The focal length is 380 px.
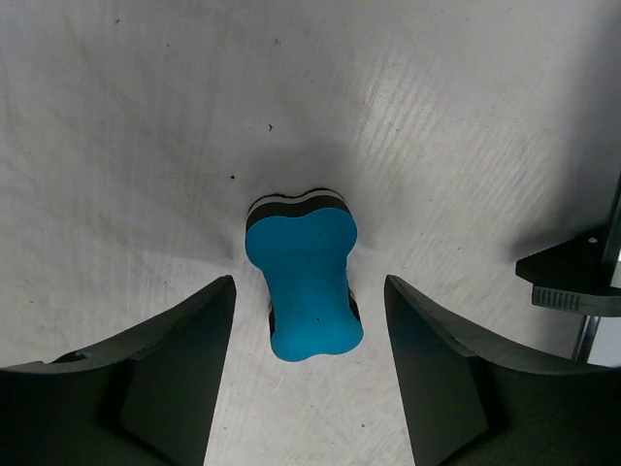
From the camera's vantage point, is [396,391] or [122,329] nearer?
[122,329]

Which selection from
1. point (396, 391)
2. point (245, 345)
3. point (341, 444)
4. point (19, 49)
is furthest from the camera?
point (341, 444)

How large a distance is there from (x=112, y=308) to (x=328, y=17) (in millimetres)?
143

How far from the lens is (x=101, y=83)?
0.118 m

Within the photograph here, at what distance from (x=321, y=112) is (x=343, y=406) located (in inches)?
6.60

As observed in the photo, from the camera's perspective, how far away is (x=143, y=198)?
14.0cm

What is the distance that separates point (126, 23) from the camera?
0.111 m

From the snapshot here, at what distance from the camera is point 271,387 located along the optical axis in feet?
0.669

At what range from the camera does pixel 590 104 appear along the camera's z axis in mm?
139

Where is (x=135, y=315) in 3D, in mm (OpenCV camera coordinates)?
(-79, 34, 168)

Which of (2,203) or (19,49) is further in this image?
(2,203)

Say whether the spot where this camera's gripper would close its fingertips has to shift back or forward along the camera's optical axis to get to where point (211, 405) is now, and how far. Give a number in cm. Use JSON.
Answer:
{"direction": "back", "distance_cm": 3.0}

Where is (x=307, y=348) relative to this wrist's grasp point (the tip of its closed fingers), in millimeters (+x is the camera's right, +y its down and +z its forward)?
(-1, 29, 11)

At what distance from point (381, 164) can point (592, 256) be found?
9.6 centimetres

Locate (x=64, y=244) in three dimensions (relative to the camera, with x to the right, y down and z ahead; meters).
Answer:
(-0.096, 0.002, 0.146)

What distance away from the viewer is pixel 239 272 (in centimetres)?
16.2

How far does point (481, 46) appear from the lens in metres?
0.124

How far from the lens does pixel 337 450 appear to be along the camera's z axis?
245mm

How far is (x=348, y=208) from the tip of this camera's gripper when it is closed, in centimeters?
3.3

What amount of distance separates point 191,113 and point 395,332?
10.2 centimetres

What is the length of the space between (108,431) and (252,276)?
4.09 inches

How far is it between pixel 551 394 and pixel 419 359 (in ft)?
0.187

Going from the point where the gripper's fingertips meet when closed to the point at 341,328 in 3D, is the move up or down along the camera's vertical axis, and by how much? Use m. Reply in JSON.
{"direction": "down", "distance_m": 0.020}

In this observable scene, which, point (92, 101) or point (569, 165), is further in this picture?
point (569, 165)

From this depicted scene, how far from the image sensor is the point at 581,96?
137 millimetres

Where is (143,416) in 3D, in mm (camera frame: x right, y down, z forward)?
(-32, 33, 71)

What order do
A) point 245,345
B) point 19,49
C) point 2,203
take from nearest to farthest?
point 19,49 → point 2,203 → point 245,345
